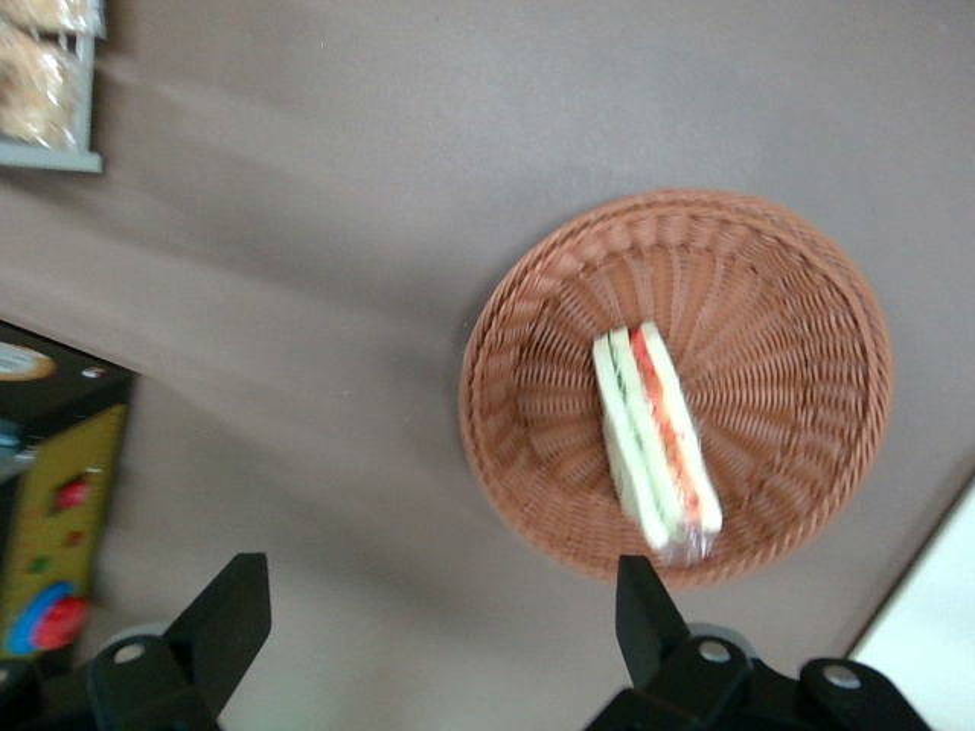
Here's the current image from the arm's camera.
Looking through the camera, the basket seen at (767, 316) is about 17 inches away.
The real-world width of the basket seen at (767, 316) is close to 11 inches.
